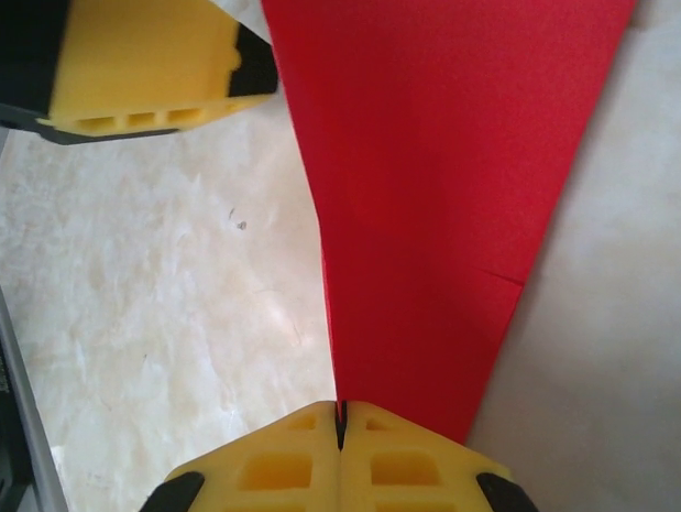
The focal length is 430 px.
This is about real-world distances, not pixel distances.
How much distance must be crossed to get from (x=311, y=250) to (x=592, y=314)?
3.28 inches

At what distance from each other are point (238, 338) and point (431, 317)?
8.2 cm

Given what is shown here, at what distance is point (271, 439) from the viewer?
7.3 cm

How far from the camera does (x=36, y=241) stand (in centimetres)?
33.2

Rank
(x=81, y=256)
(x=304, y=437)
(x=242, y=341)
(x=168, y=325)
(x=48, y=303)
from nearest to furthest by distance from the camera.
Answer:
(x=304, y=437) → (x=242, y=341) → (x=168, y=325) → (x=81, y=256) → (x=48, y=303)

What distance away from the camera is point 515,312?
0.099 metres

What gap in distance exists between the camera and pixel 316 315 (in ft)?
0.446

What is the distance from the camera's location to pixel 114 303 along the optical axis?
8.96 inches

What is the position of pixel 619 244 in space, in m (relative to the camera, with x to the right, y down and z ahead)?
(0.057, -0.002, 0.088)

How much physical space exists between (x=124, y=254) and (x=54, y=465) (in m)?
0.126

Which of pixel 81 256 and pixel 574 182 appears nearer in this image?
pixel 574 182

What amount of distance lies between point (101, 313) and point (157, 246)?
6.2 cm

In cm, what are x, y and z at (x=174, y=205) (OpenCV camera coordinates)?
(-7.9, -2.4, 20.6)

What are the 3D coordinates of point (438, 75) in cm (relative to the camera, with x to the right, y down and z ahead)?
(2.5, -4.6, 11.1)

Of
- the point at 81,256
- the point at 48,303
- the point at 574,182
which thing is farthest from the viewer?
the point at 48,303

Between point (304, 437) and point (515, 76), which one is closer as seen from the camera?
point (304, 437)

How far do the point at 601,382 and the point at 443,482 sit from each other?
0.045 meters

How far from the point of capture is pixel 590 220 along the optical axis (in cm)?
9.2

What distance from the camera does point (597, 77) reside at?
0.312 ft

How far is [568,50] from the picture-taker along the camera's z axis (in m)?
0.098

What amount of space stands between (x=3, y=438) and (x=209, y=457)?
0.291 m

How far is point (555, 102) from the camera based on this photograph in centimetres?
9.9
